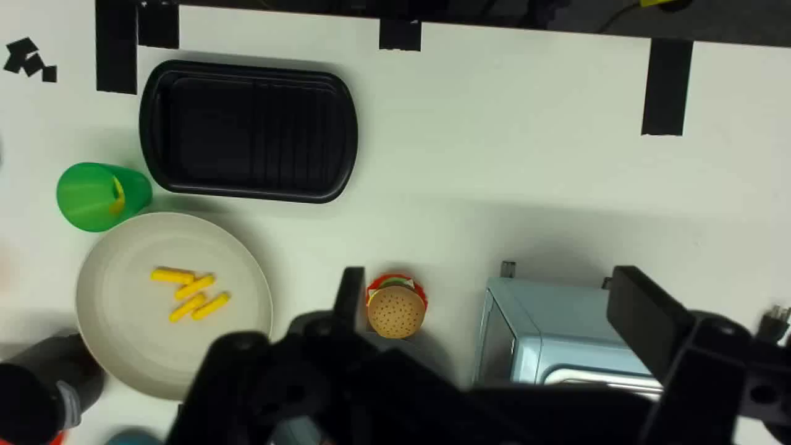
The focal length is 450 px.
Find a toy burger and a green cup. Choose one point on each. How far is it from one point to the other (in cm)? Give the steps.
Toy burger: at (397, 303), depth ≈ 53.6 cm
Green cup: at (102, 190), depth ≈ 52.9 cm
Difference across the image ≈ 36.8 cm
Depth difference = 53.6 - 52.9 = 0.7 cm
Distance = √(difference across the image² + depth difference²) = √(36.8² + 0.7²) = 36.8 cm
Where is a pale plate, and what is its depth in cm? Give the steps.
Location: (149, 350)
Opposite edges: (92, 354), (241, 244)
Apparent size = √((241 - 92)² + (354 - 244)²) = 185 px
True size ≈ 22.9 cm
Depth = focal length × true size / apparent size = 450 × 22.9 / 185 = 55.7 cm
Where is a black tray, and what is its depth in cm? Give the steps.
Location: (248, 128)
Opposite edges: (139, 123), (356, 141)
Apparent size = √((356 - 139)² + (141 - 123)²) = 218 px
True size ≈ 25.6 cm
Depth = focal length × true size / apparent size = 450 × 25.6 / 218 = 52.8 cm
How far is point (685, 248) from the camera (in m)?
0.575
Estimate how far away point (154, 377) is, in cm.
59.2
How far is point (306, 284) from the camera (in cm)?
59.7
